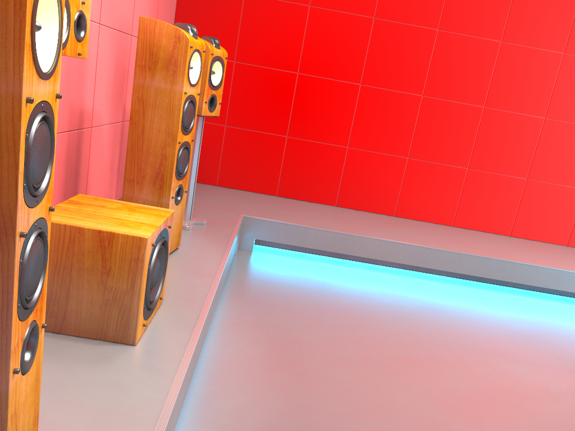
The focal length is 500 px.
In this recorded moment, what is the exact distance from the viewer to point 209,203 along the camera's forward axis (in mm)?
3504

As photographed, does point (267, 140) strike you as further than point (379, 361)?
Yes

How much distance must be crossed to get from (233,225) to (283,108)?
1314mm

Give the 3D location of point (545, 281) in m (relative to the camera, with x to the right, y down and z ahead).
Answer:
(1.79, 0.46, 3.45)

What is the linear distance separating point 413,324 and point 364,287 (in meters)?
0.49

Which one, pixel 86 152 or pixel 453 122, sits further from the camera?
pixel 453 122

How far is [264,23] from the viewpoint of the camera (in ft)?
12.5

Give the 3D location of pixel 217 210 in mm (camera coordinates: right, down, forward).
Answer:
(-470, -32, 3346)

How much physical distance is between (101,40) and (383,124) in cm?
228

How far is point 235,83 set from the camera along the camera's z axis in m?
3.91

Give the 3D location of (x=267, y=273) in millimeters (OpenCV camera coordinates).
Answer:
(-123, 356, 3084)

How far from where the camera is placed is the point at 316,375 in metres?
2.04

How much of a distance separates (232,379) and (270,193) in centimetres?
235

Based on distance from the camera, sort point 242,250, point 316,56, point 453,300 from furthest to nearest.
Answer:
point 316,56 → point 242,250 → point 453,300

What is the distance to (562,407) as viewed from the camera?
2.14 m

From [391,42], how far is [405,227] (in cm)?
143

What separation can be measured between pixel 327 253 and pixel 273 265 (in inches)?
21.0

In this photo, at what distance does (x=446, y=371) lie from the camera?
7.43 ft

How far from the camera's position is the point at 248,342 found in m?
2.21

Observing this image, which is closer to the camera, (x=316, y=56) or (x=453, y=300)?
(x=453, y=300)

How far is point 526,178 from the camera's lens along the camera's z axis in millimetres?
4088

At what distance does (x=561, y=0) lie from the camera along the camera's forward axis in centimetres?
376

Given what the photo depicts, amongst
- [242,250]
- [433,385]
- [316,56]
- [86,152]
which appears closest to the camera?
[433,385]
